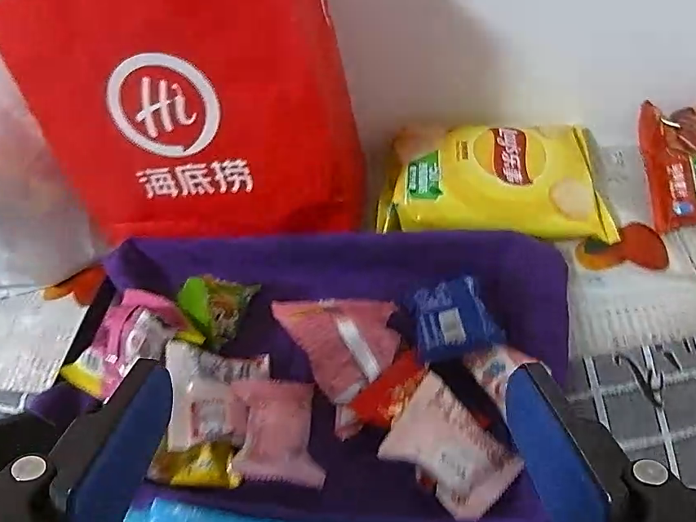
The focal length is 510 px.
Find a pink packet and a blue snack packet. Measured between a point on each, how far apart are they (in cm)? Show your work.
Pink packet: at (272, 453), depth ≈ 25.9 cm
Blue snack packet: at (454, 325), depth ≈ 29.0 cm
Gap in the image plane ≈ 12.5 cm
Depth gap = 29.0 − 25.9 = 3.1 cm
Total distance = √(gap in the image plane² + depth gap²) = √(12.5² + 3.1²) = 12.9 cm
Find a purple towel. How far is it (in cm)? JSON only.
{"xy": [522, 272], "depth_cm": 32.8}
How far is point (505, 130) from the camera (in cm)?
40.4
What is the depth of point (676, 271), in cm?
33.2
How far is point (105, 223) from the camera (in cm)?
41.2
